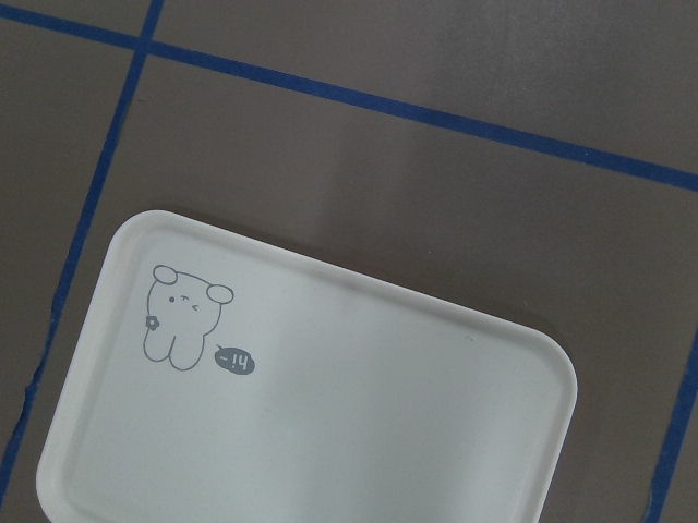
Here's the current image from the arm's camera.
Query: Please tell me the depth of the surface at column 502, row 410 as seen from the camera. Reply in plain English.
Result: About 30.6 centimetres.
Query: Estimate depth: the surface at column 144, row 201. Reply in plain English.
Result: The surface at column 144, row 201 sits about 35.2 centimetres away.
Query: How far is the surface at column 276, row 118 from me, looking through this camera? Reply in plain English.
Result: It's 34.1 centimetres away.
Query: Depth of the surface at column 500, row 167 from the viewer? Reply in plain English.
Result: About 31.7 centimetres.
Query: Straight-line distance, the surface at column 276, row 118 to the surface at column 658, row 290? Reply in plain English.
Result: I'd say 26.3 centimetres.
